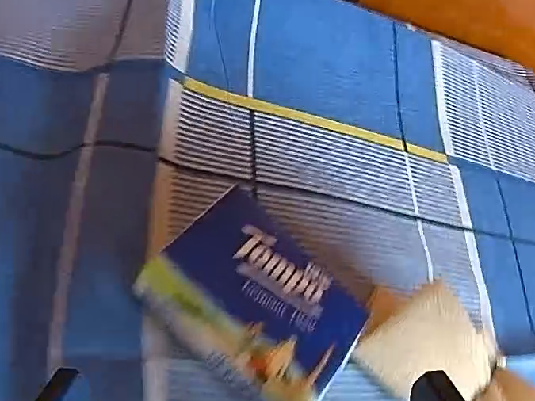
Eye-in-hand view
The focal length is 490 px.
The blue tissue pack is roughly 7.1 centimetres across.
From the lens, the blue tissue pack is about 16.1 centimetres away.
